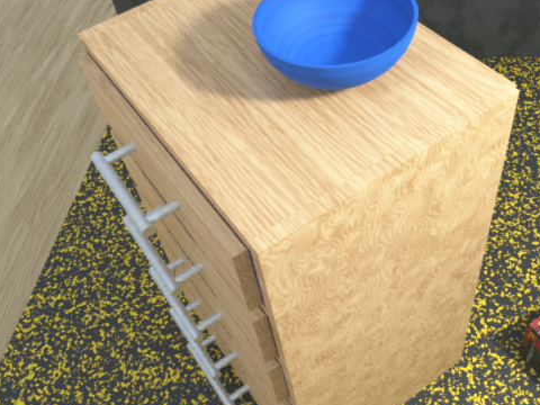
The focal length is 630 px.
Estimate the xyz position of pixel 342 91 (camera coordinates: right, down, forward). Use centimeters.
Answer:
(5.5, -8.4, 47.4)

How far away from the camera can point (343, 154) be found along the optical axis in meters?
0.433

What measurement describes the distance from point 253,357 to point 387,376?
6.90 inches

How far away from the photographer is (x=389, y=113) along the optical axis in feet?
1.487

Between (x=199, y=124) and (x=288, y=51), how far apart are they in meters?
0.095

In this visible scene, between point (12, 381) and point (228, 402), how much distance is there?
31.7 centimetres

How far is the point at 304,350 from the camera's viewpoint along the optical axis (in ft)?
1.686

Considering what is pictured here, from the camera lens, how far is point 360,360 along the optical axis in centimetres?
59.8

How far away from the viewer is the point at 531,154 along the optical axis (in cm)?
98.4

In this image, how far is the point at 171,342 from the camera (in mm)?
862

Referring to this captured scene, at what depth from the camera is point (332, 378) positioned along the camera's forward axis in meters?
0.585

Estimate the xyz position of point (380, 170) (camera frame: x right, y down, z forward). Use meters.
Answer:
(0.074, -0.022, 0.419)

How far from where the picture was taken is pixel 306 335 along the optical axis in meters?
0.500

